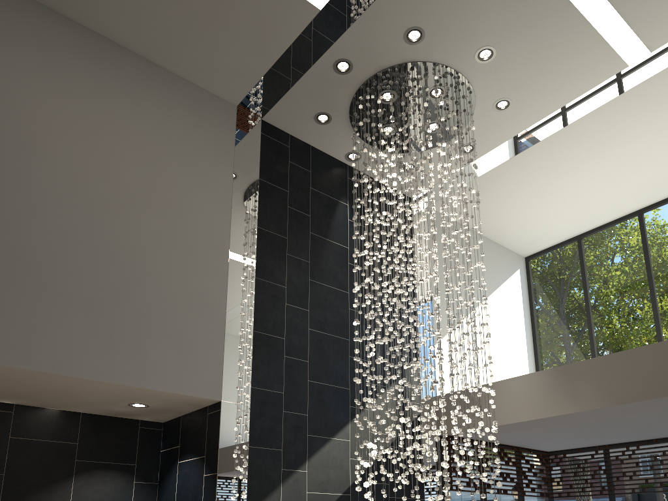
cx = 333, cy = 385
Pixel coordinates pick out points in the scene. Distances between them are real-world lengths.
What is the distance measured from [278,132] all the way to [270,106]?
34 cm

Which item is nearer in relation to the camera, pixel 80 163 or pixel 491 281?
pixel 80 163

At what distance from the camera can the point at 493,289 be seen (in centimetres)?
823

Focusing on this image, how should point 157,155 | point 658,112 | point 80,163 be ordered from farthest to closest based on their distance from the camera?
point 658,112, point 157,155, point 80,163

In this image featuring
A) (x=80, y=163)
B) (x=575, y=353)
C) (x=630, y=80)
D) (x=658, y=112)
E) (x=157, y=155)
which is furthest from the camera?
(x=575, y=353)

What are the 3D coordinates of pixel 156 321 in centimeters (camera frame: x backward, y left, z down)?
(-479, 151, -55)

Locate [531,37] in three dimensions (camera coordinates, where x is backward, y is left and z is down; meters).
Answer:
(-5.03, -1.76, -3.11)

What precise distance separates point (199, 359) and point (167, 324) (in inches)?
16.0

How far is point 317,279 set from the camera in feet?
19.9

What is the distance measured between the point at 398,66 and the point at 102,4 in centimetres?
263

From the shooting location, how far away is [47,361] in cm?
417

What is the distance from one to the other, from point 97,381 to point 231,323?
53.1 inches

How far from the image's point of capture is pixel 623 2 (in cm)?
469

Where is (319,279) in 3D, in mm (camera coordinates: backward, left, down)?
(-6075, 159, -1146)

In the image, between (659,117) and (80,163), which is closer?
(80,163)

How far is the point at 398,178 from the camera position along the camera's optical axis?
5.68 meters

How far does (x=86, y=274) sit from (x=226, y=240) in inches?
55.4

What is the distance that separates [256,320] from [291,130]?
231cm

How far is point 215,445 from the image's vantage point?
4.97 meters

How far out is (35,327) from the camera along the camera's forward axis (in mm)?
4165

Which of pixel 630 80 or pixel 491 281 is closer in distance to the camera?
pixel 630 80

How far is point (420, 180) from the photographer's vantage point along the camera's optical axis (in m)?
7.05

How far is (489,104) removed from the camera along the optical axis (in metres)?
5.81
